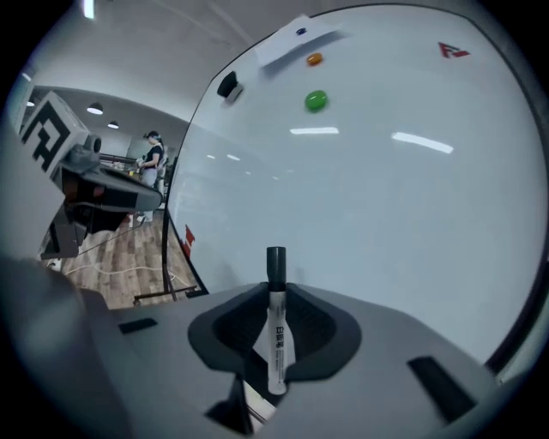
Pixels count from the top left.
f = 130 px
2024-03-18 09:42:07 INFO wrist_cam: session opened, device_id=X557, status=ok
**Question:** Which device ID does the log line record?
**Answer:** X557

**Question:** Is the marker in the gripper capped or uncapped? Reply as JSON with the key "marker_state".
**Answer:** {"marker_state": "capped"}

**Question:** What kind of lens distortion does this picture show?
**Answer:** Wide-angle fisheye distortion

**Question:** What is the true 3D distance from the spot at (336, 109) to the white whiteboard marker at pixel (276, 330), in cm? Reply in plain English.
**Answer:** Just about 24.3 centimetres.

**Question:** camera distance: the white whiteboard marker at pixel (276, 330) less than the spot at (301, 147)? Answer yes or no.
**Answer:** Yes.

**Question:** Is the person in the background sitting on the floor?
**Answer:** No, they are standing

